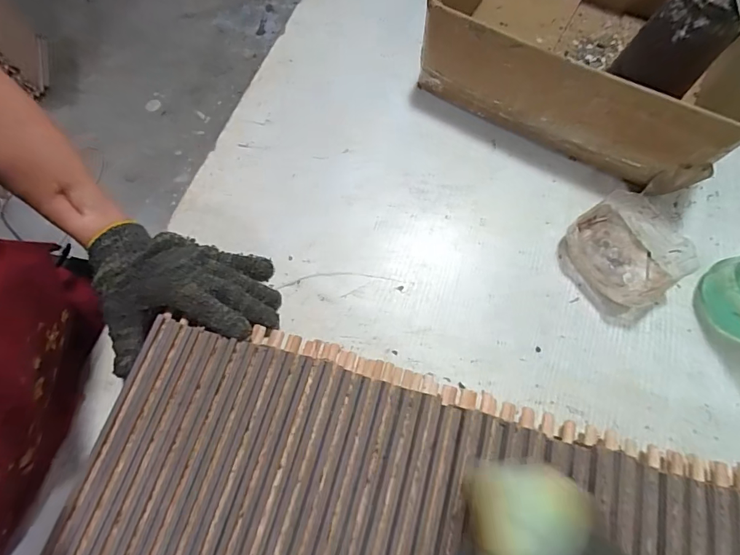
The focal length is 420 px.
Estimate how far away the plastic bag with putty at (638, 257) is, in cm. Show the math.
Edges: (580, 215), (663, 298)
Physical span ≈ 11.7 cm
Span in pixels = √((663 - 580)² + (298 - 215)²) = 117 px
Depth = focal length × physical span / span in pixels = 420 × 11.7 / 117 = 42.0 cm
